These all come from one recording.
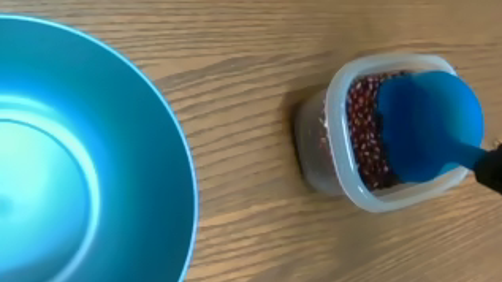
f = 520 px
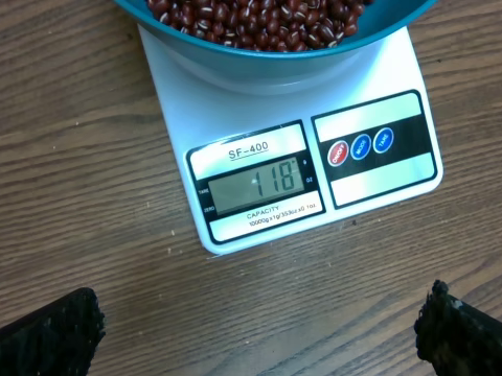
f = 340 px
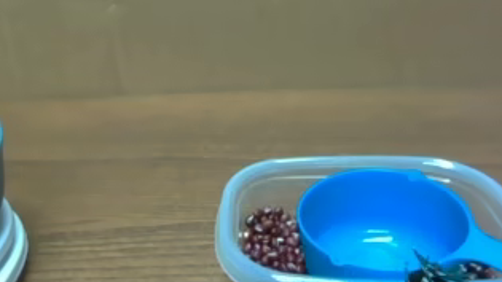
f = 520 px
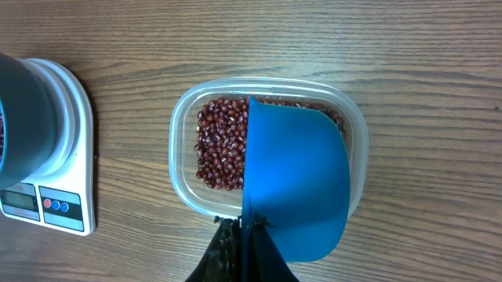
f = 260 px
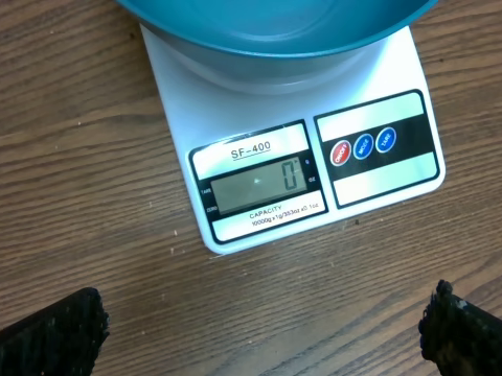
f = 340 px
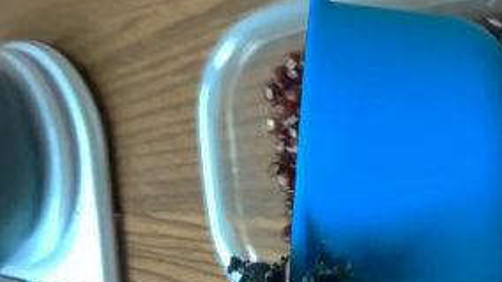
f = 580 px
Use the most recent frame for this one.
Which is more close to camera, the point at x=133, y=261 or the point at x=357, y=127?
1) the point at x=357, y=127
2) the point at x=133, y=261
1) the point at x=357, y=127
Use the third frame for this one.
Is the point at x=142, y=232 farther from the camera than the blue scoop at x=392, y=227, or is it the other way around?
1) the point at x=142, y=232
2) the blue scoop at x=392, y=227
1) the point at x=142, y=232
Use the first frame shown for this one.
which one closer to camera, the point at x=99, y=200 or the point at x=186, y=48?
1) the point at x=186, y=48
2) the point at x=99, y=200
2) the point at x=99, y=200
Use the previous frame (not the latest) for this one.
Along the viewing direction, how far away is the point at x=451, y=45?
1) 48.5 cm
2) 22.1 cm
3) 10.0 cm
2) 22.1 cm
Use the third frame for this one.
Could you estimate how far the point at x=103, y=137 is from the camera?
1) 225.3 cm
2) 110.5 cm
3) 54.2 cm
3) 54.2 cm
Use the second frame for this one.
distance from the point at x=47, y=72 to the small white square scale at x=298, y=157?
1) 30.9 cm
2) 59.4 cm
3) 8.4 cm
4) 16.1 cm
4) 16.1 cm
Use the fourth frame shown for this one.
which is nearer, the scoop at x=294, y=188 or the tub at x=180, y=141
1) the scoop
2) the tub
1) the scoop
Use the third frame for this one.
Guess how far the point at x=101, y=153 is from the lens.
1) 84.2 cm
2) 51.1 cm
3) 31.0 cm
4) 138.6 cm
2) 51.1 cm
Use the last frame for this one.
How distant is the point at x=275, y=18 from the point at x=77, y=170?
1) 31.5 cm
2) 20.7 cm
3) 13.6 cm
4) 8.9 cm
2) 20.7 cm
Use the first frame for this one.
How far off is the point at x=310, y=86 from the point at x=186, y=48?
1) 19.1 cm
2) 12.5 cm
2) 12.5 cm
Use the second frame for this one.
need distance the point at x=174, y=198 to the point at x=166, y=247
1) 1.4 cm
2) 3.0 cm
2) 3.0 cm
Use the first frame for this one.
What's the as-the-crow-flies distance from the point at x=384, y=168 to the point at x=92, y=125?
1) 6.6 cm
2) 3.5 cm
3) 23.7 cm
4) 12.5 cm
3) 23.7 cm
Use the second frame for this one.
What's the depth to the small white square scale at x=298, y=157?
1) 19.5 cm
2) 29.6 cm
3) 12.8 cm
1) 19.5 cm
